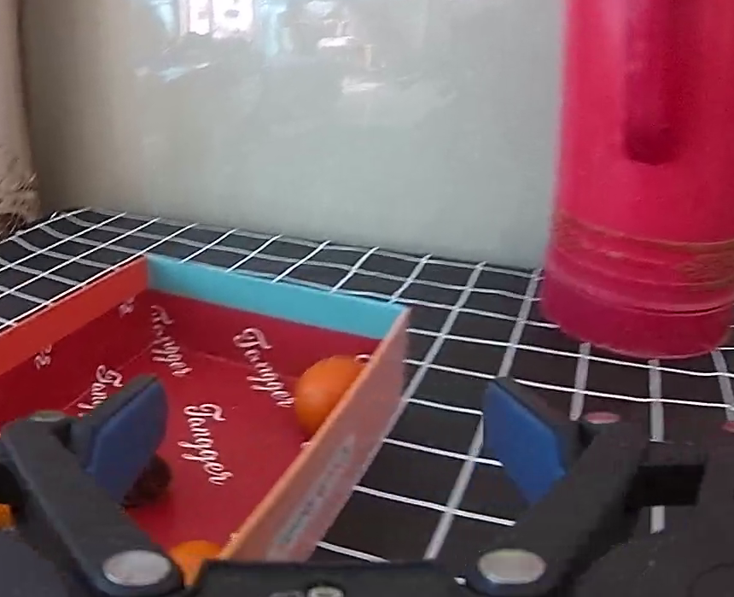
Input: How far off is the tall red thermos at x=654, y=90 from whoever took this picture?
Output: approximately 29.2 cm
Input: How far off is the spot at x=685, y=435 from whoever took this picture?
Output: approximately 30.1 cm
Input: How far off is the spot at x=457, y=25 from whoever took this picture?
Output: approximately 48.1 cm
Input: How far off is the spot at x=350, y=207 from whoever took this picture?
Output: approximately 57.1 cm
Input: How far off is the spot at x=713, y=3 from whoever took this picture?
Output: approximately 28.8 cm
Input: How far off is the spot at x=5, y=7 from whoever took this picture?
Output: approximately 54.4 cm
